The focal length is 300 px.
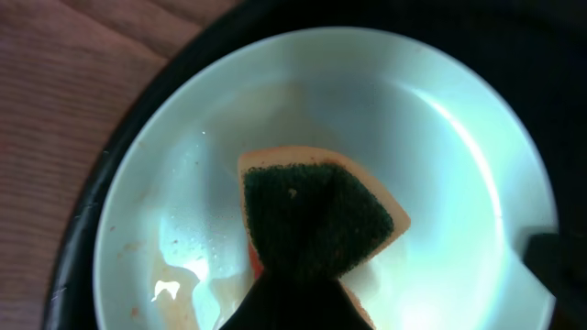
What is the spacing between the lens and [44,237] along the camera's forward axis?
12.4cm

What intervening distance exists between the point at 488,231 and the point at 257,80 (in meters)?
0.131

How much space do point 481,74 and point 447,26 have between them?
29mm

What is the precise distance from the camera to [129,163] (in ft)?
0.364

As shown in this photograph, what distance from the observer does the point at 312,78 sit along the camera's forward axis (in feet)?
0.426

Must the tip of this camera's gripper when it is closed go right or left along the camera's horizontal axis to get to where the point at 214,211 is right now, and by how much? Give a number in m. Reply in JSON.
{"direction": "left", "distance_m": 0.034}

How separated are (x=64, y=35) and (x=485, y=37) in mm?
189

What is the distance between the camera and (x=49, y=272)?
12.4 cm

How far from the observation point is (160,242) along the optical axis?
12.5 centimetres

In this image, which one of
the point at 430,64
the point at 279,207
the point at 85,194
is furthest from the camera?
the point at 430,64

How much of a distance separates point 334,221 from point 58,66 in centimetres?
12.9

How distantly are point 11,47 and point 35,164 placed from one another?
0.158 feet

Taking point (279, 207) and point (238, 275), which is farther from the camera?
point (238, 275)

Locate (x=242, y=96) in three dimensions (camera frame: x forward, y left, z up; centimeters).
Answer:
(12.6, 2.3, 2.9)

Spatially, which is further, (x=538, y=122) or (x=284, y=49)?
(x=538, y=122)

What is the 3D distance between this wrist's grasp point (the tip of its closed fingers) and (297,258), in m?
0.018

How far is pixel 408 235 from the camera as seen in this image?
14.1 cm

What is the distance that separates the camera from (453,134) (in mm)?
140

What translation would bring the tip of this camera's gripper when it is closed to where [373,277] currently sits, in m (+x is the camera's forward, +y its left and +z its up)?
(0.045, -0.037, -0.019)

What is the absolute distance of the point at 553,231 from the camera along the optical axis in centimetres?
13.8

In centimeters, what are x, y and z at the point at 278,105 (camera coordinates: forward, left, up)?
(13.0, 0.8, 2.6)

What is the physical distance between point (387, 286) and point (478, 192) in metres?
0.063

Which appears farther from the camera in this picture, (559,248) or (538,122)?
(538,122)

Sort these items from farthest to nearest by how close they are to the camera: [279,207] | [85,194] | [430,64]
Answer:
[430,64]
[85,194]
[279,207]

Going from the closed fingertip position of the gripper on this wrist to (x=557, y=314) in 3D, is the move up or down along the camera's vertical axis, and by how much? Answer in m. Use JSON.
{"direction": "down", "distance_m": 0.042}

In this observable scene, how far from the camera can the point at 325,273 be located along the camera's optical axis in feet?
0.260

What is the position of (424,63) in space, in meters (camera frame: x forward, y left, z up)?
(0.130, -0.056, 0.045)
